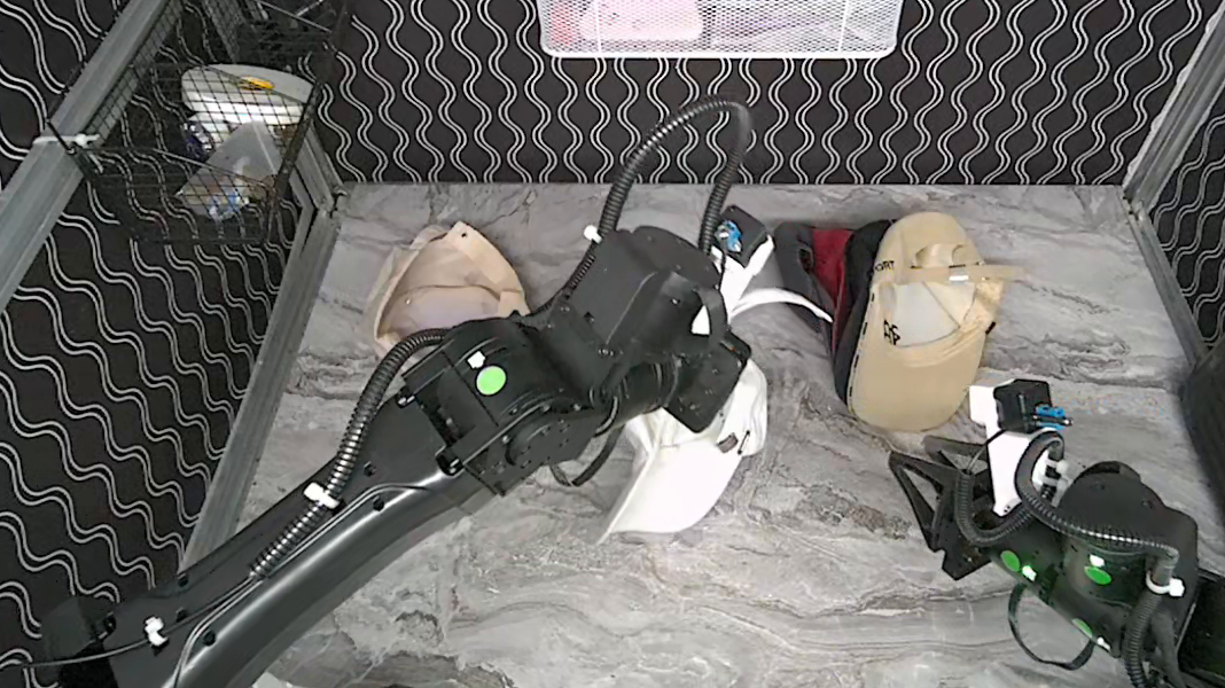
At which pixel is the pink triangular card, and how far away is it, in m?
(634, 9), 0.894 m
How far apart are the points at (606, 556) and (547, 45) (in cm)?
55.5
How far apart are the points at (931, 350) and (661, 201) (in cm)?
44.8
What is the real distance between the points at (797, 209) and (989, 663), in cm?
62.2
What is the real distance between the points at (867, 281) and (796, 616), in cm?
35.5
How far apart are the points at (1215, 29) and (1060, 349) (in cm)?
43.7
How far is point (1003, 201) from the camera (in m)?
1.226
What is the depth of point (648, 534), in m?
0.900
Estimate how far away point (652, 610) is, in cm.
86.2
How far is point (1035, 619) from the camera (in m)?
0.858
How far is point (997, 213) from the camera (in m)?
1.210
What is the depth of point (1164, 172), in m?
1.214
